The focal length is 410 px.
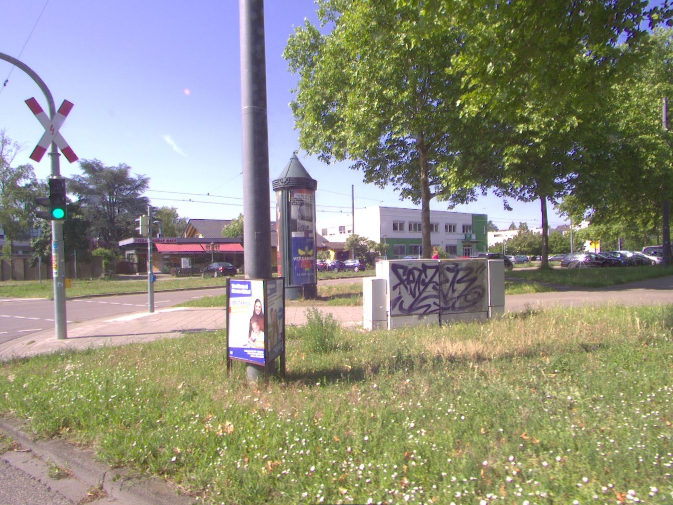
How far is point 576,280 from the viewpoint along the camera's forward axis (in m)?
19.8

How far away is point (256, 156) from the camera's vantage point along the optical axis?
460 cm

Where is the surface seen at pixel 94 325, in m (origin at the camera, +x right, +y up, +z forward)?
(-6.10, -1.76, 10.62)

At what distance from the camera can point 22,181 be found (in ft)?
130

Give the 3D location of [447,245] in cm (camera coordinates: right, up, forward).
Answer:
(2066, 124, 7580)

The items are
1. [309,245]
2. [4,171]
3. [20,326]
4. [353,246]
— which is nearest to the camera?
[20,326]

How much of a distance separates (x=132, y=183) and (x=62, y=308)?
63086mm

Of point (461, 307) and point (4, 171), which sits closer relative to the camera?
point (461, 307)

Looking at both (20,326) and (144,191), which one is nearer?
(20,326)

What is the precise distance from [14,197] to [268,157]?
4645 cm

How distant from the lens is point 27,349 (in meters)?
7.64

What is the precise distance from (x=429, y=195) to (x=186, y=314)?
495 inches

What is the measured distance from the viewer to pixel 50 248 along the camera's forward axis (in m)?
38.7

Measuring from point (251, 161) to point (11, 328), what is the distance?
30.4 feet

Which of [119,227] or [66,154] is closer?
[66,154]

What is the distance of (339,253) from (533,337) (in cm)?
5511

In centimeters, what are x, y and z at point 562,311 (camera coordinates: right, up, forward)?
(553, -138, 989)

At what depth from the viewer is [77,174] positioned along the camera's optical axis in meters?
65.2

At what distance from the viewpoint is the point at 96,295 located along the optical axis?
1818 centimetres

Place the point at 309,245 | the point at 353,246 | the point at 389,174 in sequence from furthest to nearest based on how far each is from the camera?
the point at 353,246, the point at 389,174, the point at 309,245

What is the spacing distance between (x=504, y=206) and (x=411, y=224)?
54424 millimetres

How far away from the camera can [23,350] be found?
753cm

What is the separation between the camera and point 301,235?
15.5 m
